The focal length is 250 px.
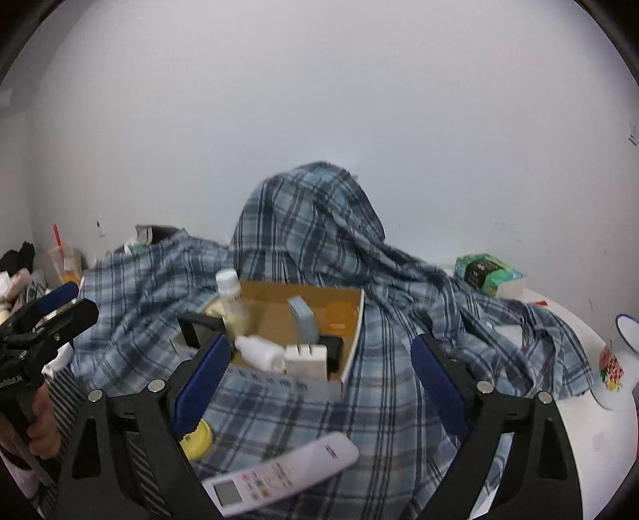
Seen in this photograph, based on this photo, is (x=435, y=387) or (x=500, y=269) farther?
(x=500, y=269)

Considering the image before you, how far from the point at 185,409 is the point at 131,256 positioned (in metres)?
0.542

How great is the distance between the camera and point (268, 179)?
0.399m

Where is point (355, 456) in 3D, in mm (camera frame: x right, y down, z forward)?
(33, 168, 170)

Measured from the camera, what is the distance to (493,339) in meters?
0.243

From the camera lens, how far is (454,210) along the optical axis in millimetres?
479

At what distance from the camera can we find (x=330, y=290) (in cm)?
39.4

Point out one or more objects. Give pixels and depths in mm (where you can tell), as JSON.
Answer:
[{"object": "white remote", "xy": [279, 476], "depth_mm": 149}, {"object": "box", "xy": [347, 360]}, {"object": "white table", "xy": [599, 419]}, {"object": "green pack", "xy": [487, 272], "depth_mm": 380}, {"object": "blue-rimmed white cup", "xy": [627, 332]}]

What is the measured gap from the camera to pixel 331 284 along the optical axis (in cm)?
43.3

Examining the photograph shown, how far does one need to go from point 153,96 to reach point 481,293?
0.973 meters

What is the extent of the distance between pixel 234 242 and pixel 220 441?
1.060 ft

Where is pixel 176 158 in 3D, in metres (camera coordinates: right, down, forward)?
(-0.397, -0.304, 0.554)

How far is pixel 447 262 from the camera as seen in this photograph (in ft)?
1.743

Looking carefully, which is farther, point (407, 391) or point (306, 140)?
point (306, 140)

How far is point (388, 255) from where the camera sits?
395 mm

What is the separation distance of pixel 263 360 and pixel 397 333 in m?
0.192

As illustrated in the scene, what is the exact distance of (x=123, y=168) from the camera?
1.964ft

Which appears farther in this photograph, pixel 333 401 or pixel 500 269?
pixel 500 269
